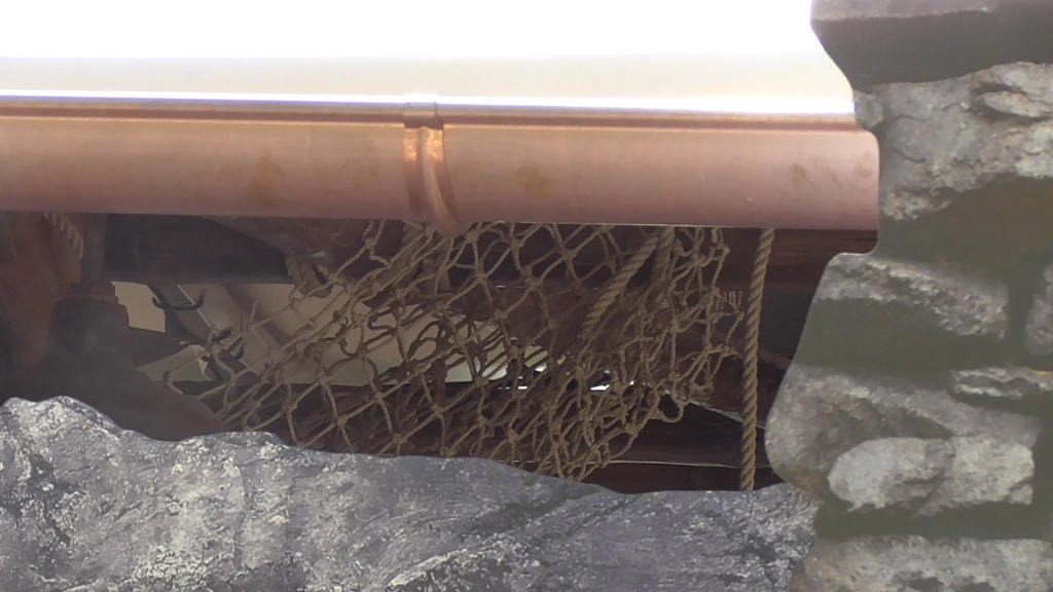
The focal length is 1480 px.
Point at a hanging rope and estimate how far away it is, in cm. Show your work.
Pixel: (753, 362)
Opposite edges: (745, 490), (763, 228)
Apparent size = sqrt((763 - 745)^2 + (490 - 228)^2) = 263 px
True size: about 35.1 cm
Distance from the camera = focal length * true size / apparent size = 1480 * 35.1 / 263 = 197.5 cm
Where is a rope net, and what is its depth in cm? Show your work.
Pixel: (484, 343)
Opposite edges: (169, 381), (741, 313)
Apparent size = sqrt((741 - 169)^2 + (381 - 313)^2) = 576 px
True size: about 82.0 cm
Distance from the camera = focal length * true size / apparent size = 1480 * 82.0 / 576 = 210.7 cm
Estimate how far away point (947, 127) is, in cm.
126.3
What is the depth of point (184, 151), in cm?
143.5
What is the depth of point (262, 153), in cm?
143.4
